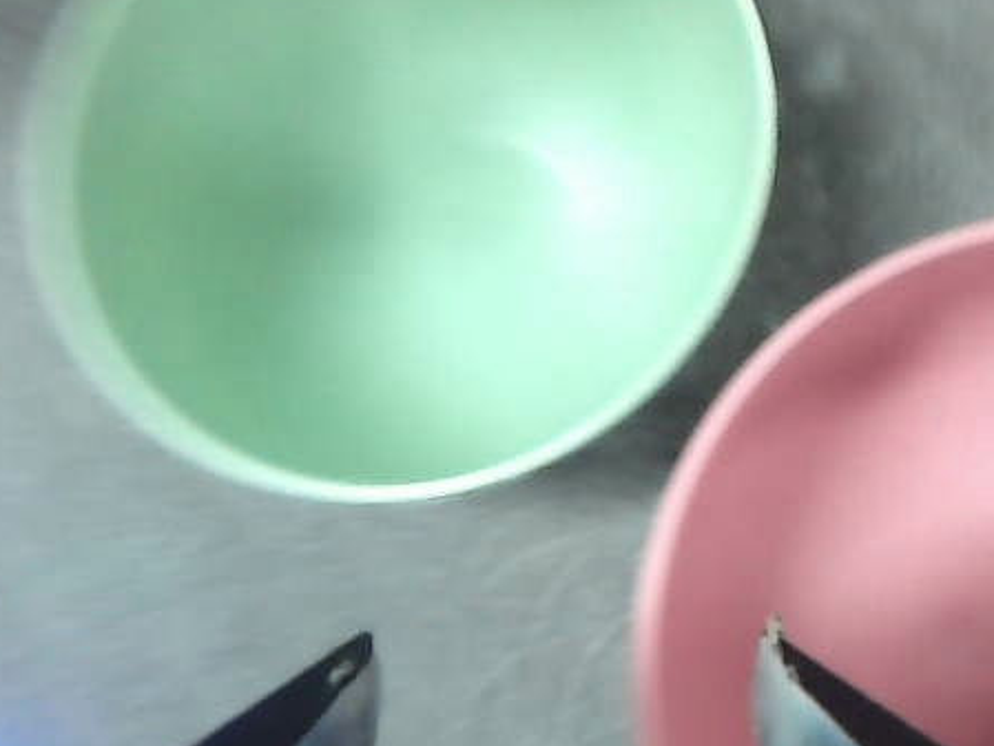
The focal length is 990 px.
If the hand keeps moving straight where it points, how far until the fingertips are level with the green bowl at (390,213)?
I'd say 16.2cm.

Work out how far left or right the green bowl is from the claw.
4.8cm left, roughly.

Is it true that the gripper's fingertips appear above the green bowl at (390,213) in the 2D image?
No.

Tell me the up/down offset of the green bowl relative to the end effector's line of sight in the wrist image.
Just 3.8cm up.

